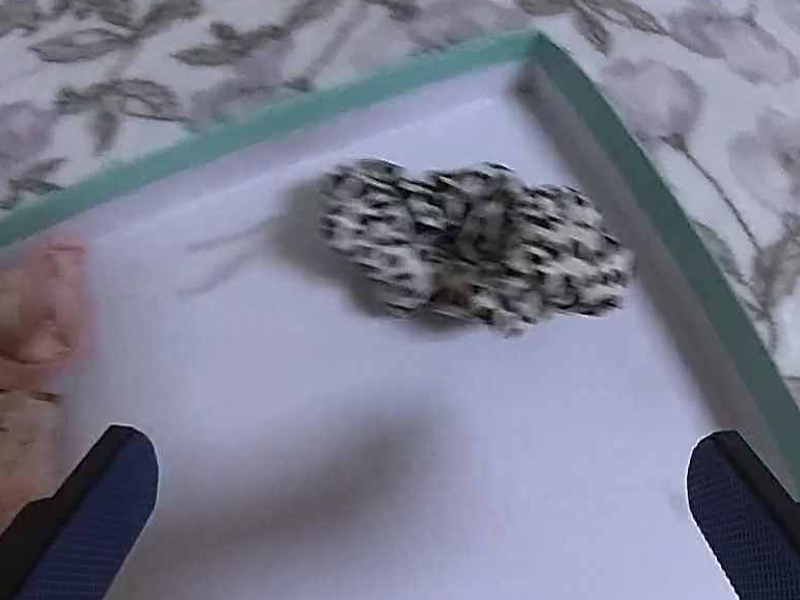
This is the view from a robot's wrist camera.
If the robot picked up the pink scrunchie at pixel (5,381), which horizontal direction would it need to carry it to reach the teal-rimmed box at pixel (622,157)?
Right.

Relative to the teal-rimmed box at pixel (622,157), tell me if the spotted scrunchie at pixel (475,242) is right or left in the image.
Left.

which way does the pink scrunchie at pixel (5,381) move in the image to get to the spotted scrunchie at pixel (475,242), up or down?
Up.

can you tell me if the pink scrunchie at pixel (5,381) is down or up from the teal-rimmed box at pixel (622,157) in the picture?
Down.

